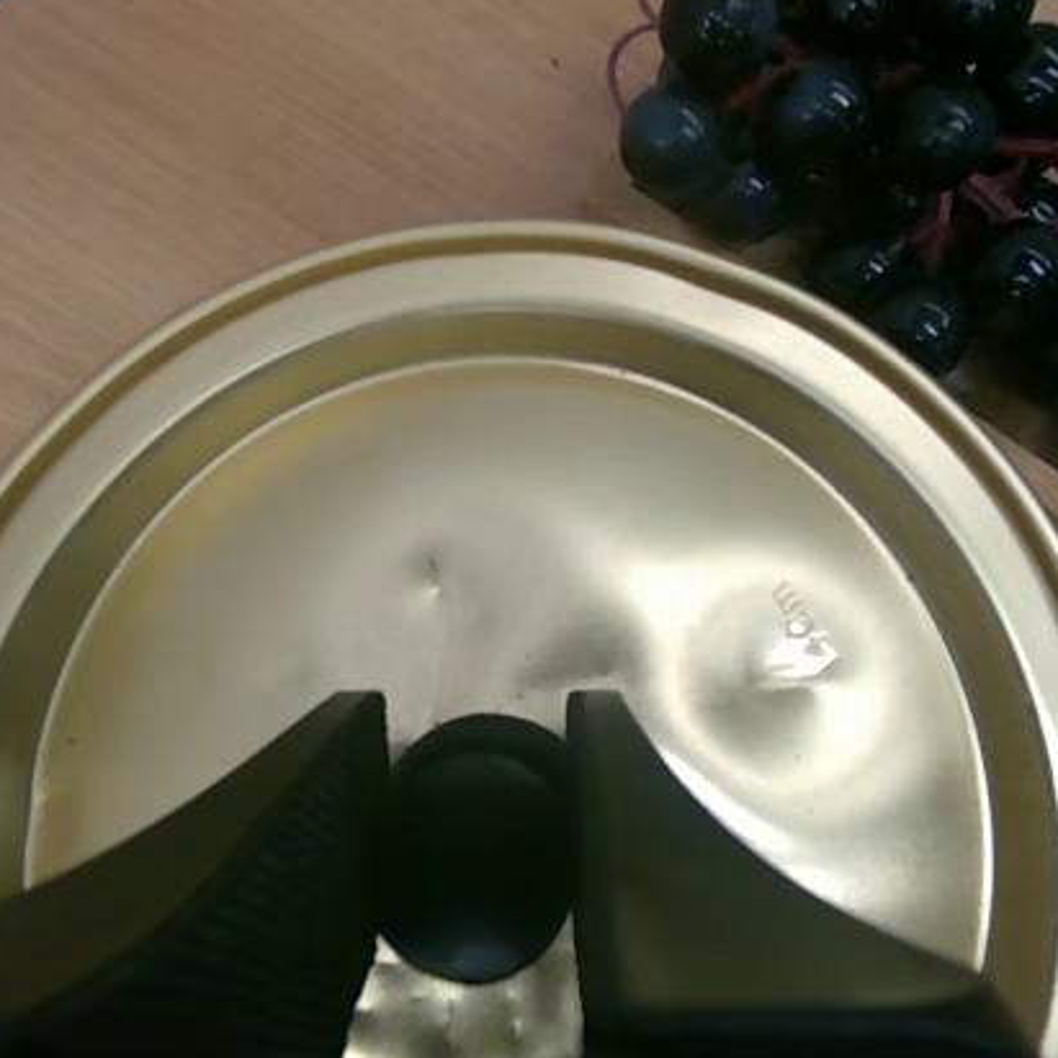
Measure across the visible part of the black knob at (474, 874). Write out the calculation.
Physical span: about 3.0 cm
Endpoints: (474, 716), (474, 984)
Span in pixels = 984 - 716 = 268 px
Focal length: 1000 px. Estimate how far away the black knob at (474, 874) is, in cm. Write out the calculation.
Distance from the camera = focal length * physical span / span in pixels = 1000 * 3.0 / 268 = 11.2 cm
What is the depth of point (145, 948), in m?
0.064
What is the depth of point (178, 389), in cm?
14.1
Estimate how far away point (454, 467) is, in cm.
14.5
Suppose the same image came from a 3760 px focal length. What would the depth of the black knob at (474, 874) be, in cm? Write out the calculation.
Distance from the camera = focal length * physical span / span in pixels = 3760 * 3.0 / 268 = 42.1 cm
